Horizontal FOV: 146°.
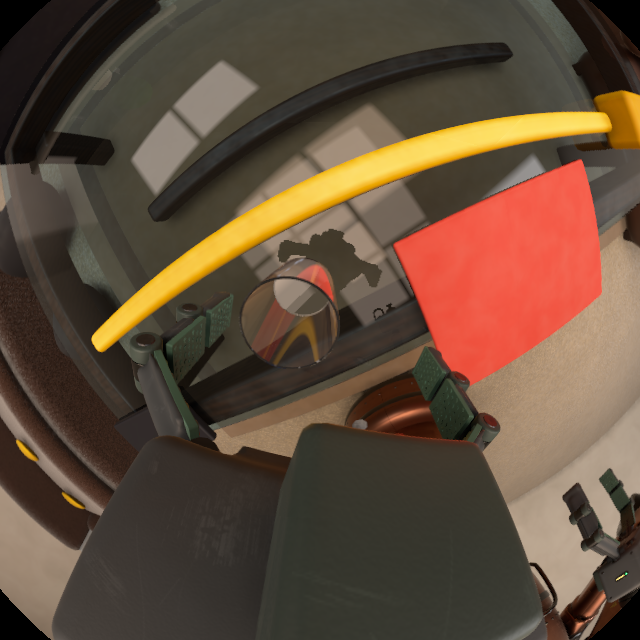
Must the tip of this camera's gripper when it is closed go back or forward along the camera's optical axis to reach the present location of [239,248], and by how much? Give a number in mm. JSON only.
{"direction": "forward", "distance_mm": 68}

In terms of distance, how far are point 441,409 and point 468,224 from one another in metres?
0.212

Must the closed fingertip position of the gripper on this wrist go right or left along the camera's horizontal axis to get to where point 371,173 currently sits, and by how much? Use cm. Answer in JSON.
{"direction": "right", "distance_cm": 4.2}

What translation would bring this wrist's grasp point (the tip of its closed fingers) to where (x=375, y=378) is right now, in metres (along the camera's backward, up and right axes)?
(-0.687, -0.195, 0.190)

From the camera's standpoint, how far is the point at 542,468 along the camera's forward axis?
1253mm

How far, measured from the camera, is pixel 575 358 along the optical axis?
82.4cm

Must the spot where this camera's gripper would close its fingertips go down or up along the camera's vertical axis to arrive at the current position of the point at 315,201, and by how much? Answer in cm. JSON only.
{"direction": "up", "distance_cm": 12.2}

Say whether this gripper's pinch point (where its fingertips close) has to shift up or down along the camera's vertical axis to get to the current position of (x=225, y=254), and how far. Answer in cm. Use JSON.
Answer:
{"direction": "up", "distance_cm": 7.9}

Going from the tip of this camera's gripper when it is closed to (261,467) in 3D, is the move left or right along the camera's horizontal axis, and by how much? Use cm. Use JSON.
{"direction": "left", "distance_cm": 1.8}

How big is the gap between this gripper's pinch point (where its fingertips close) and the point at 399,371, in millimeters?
745

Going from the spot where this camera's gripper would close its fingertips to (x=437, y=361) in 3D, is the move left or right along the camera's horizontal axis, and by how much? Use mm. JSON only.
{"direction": "right", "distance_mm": 71}

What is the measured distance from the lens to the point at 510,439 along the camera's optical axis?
104.7 cm

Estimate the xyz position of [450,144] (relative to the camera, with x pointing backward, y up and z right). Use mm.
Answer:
(-184, 174, 129)

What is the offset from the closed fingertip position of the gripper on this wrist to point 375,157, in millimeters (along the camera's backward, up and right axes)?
(-26, 163, 46)

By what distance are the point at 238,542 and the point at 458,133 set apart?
1.015 ft

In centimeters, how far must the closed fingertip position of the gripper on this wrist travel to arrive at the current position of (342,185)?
14.2

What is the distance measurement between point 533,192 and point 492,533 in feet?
1.184

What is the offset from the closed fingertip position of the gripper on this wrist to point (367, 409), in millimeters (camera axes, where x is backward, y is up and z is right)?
(-626, -288, 153)

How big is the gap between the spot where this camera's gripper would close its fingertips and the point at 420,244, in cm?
15.6

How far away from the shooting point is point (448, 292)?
0.873ft
